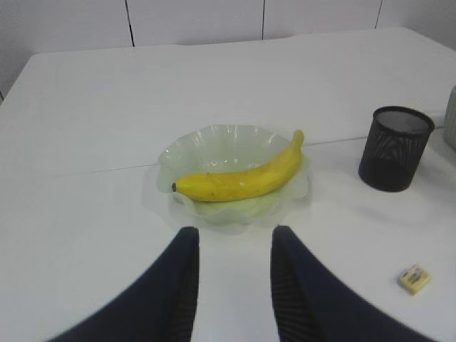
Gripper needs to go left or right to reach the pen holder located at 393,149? right
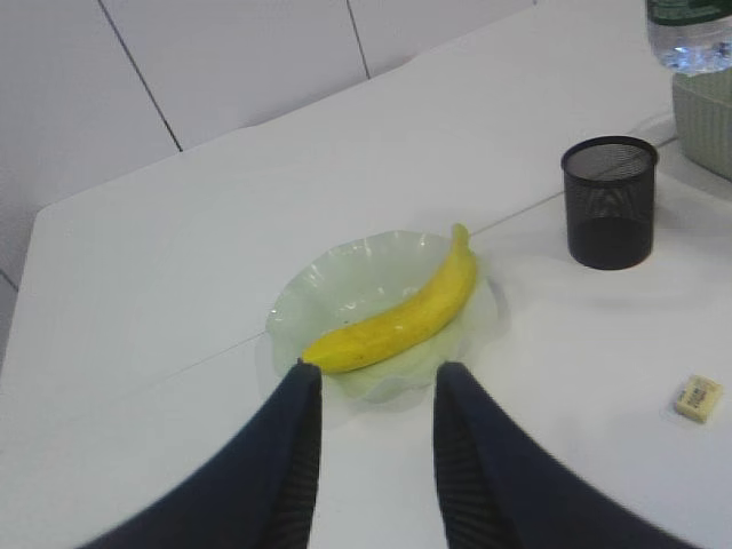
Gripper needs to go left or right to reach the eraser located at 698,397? right
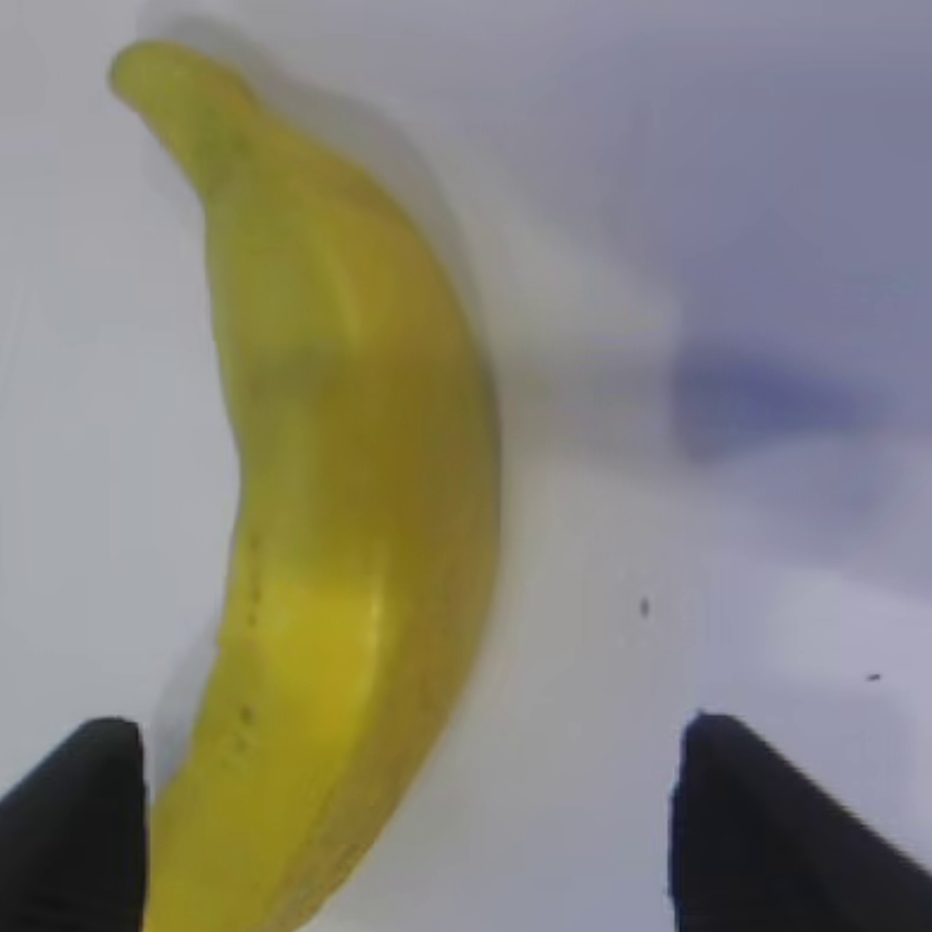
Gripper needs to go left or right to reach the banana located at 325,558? left
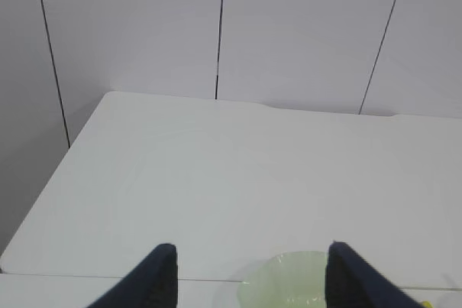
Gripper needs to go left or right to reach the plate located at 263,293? right
